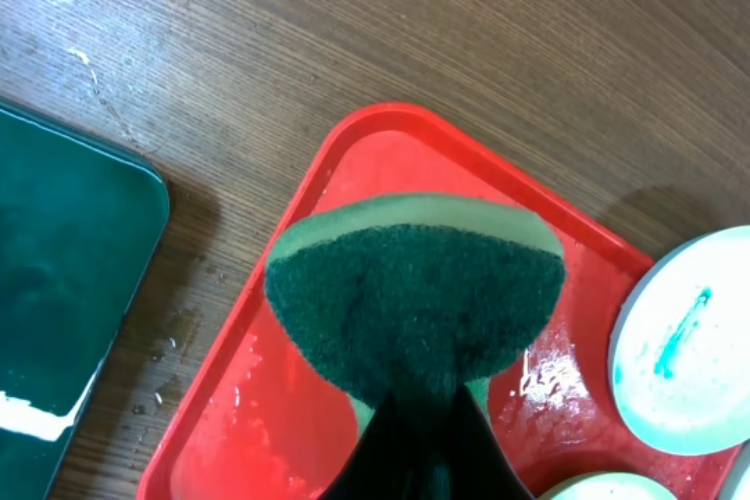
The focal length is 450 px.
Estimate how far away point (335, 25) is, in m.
0.260
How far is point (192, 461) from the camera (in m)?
0.268
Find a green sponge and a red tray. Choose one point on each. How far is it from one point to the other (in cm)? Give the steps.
Green sponge: at (417, 277), depth ≈ 8.1 cm
Red tray: at (259, 439), depth ≈ 27.7 cm
Gap in the image plane ≈ 15.3 cm
Depth gap = 27.7 - 8.1 = 19.6 cm
Total distance = √(gap in the image plane² + depth gap²) = √(15.3² + 19.6²) = 24.9 cm
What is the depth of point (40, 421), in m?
0.240
